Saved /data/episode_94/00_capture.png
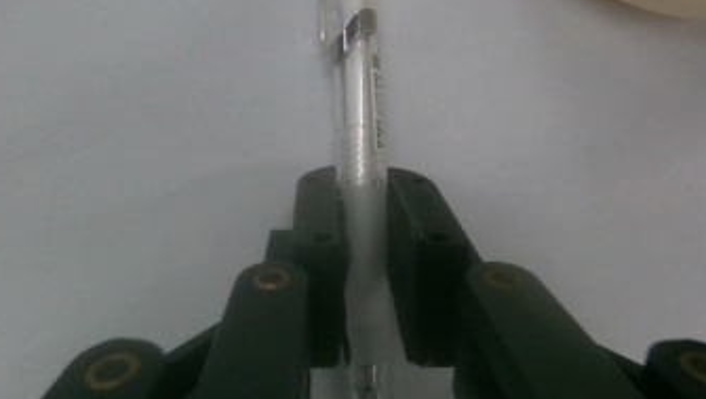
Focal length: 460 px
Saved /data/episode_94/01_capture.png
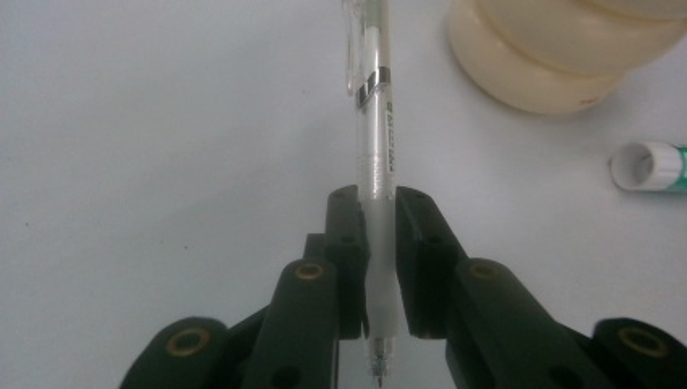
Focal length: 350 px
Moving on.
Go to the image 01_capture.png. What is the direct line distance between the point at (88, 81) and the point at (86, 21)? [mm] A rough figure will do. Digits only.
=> 37
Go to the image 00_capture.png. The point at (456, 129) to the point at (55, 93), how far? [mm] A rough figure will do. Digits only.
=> 100
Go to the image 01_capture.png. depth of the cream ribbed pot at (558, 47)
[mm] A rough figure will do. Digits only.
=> 152
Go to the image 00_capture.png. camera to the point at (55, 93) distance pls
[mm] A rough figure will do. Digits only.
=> 105
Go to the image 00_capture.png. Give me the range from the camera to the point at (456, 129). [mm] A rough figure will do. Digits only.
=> 118
